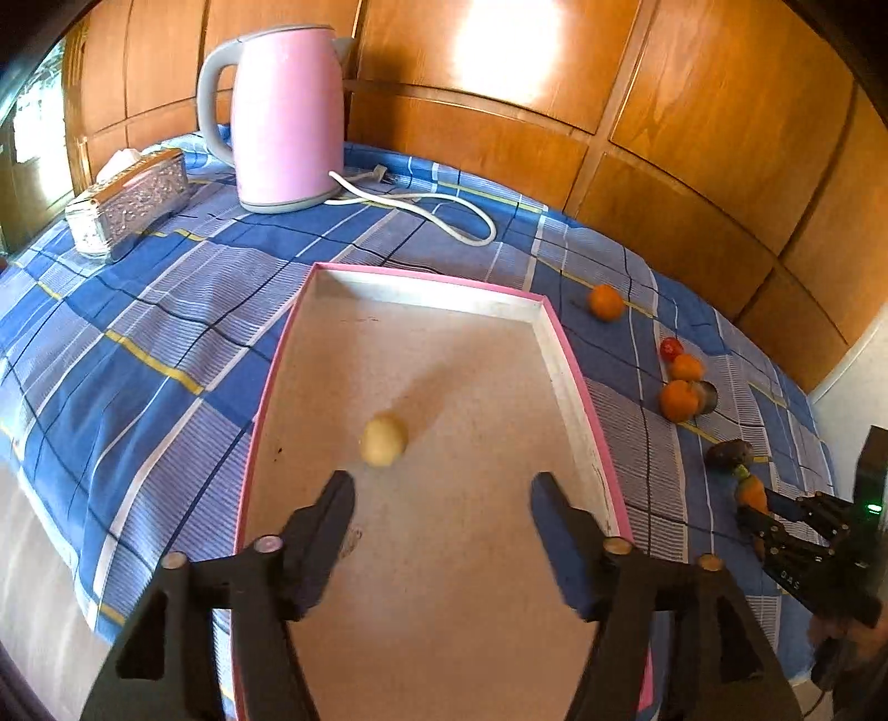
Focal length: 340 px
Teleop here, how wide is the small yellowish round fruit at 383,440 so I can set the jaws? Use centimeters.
2.3cm
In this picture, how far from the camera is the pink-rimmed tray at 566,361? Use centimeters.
22.8cm
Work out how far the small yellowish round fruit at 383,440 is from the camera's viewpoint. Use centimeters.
16.5cm
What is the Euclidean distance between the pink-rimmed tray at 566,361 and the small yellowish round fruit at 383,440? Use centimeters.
13.9cm
